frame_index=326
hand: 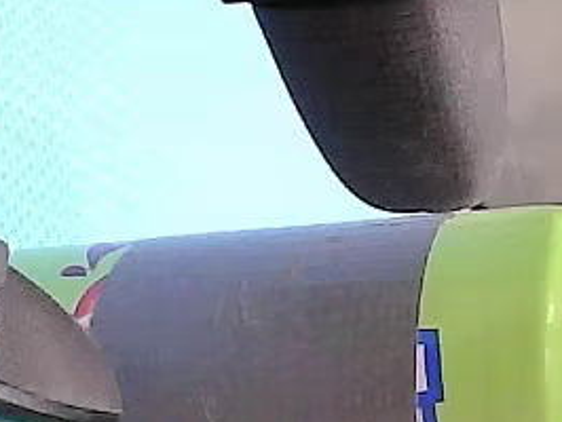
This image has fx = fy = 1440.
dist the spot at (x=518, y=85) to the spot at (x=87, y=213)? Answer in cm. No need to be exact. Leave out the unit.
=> 237
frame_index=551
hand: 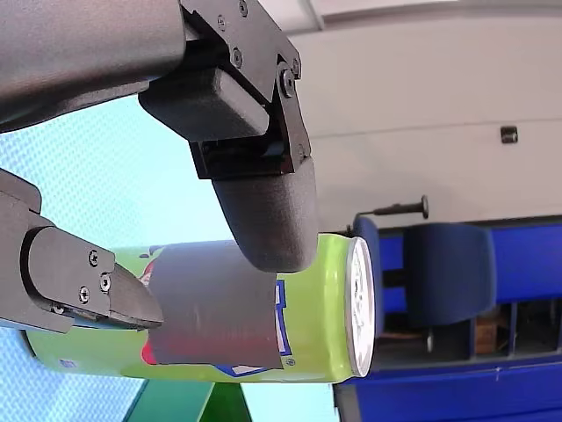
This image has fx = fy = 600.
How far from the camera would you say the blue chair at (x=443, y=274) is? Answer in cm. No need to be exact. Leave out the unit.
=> 234
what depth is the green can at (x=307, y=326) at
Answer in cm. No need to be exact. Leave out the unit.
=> 19
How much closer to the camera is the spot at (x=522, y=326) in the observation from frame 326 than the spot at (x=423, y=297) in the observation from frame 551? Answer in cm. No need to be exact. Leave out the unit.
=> 219
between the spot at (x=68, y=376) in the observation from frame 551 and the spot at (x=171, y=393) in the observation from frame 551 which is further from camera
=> spot at (x=171, y=393) in the observation from frame 551
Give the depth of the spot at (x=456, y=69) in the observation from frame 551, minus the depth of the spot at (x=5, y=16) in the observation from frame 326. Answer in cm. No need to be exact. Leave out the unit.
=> 192
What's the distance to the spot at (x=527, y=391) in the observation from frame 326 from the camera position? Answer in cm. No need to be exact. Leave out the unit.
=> 18
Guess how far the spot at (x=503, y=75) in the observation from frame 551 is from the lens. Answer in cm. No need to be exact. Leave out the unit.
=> 217
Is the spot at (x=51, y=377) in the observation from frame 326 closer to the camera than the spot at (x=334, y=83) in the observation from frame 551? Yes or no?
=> yes
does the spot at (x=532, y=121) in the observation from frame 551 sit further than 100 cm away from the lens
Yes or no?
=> yes
